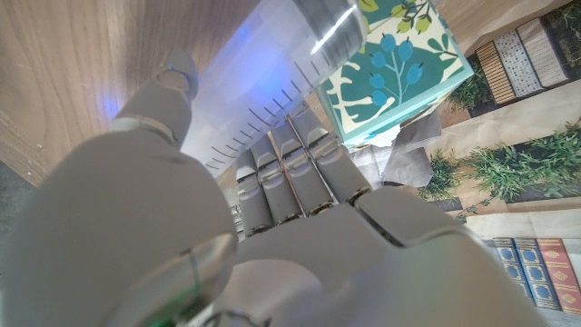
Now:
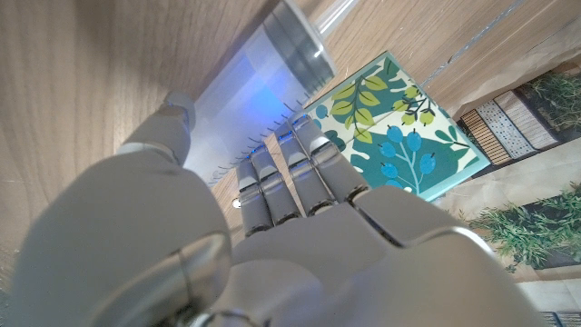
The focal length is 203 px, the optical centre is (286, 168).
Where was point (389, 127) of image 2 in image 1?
[384, 36]
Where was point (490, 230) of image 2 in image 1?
[476, 168]
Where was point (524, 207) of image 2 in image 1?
[513, 147]
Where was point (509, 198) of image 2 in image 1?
[502, 138]
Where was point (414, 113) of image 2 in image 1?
[411, 19]
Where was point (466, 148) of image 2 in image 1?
[454, 57]
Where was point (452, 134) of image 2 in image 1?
[444, 43]
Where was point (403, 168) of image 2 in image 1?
[390, 79]
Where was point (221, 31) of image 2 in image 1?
out of view
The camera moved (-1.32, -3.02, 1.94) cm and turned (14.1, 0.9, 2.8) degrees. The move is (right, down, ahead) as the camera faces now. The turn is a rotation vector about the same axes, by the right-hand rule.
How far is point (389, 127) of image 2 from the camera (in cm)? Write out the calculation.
In image 1: (384, 36)
Lens distortion: small, but non-square pixels can throw off triangulation
Depth by eye ≈ 17.8 cm
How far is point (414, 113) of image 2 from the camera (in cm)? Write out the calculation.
In image 1: (411, 19)
Lens distortion: small, but non-square pixels can throw off triangulation
Depth by eye ≈ 17.3 cm
